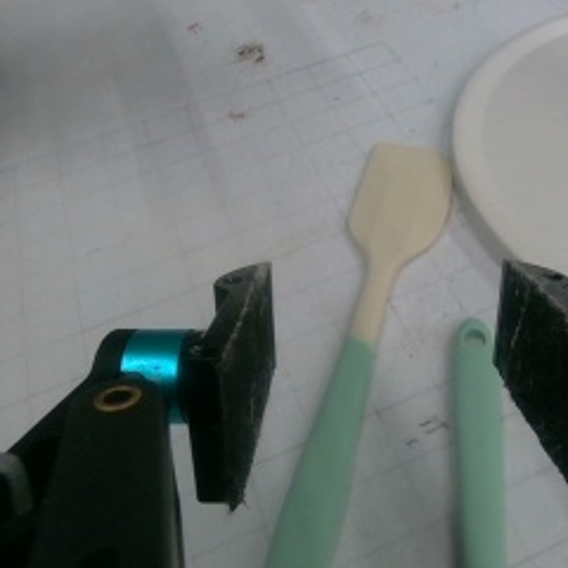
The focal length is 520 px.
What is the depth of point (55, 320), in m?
0.214
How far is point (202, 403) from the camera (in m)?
0.072
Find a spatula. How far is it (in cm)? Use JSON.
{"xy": [401, 199], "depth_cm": 22.7}
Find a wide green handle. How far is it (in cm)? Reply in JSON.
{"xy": [306, 528], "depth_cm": 15.6}
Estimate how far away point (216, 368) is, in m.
0.072
